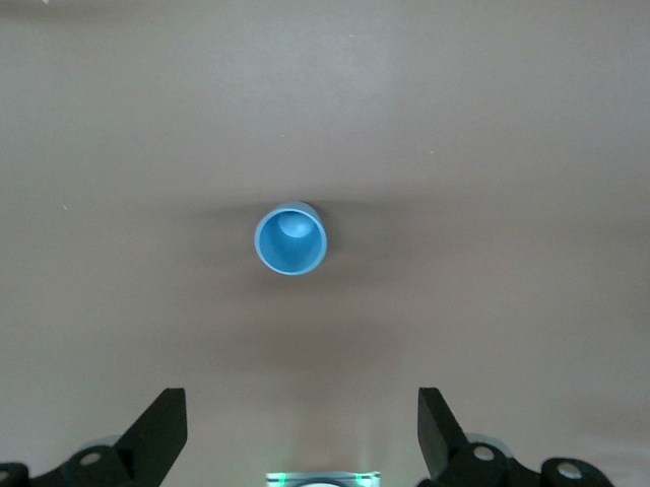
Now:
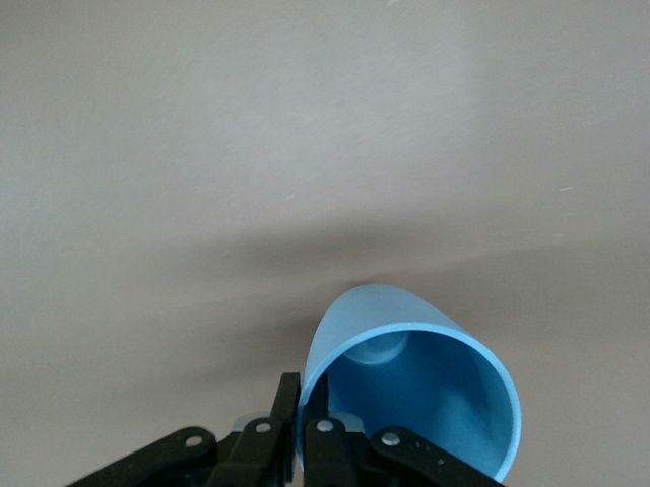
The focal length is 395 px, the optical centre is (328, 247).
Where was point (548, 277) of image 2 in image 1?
[415, 196]
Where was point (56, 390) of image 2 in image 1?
[135, 227]
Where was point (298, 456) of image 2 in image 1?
on the gripper
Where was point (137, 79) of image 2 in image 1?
[204, 55]
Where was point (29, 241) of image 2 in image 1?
[132, 139]
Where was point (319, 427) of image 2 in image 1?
on the gripper
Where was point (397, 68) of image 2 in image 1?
[346, 70]
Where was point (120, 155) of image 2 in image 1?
[190, 96]
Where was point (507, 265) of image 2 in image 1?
[394, 186]
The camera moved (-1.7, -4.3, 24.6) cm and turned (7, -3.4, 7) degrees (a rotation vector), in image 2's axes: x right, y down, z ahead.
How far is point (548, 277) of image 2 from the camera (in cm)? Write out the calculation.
In image 1: (415, 196)
Lens distortion: small
Without the rotation = (415, 196) rotated by (-7, 3.4, -7) degrees = (435, 232)
Parallax in x = 435 − 548 = -113 px
Pixels from centre = 435 − 328 = 107 px
Depth = (focal length × move right − pixels from centre × move ahead) / parallax = (395 × (-1.7) − 107 × 24.6) / (-113) = (-671.5 − 2632.2) / (-113) = -3303.7 / (-113) = 29.2 cm
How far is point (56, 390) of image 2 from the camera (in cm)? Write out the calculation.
In image 1: (135, 227)
Lens distortion: small
Without the rotation = (135, 227) rotated by (-7, 3.4, -7) degrees = (164, 297)
Parallax in x = 164 − 56 = 108 px
Pixels from centre = 164 − 328 = -164 px
Depth = (focal length × move right − pixels from centre × move ahead) / parallax = (395 × (-1.7) − (-164) × 24.6) / 108 = (-671.5 − (-4034.4)) / 108 = 3362.9 / 108 = 31.1 cm
